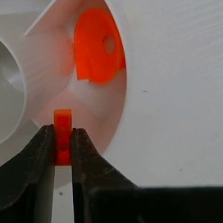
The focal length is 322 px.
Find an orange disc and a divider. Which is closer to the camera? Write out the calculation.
Orange disc: pixel (97, 47), depth: about 21.4 cm
Divider: pixel (54, 3), depth: about 15.6 cm
Compare the depths: 15.6 < 21.4
Answer: divider
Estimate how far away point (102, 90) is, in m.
0.244
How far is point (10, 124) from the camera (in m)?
0.171
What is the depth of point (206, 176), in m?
0.257
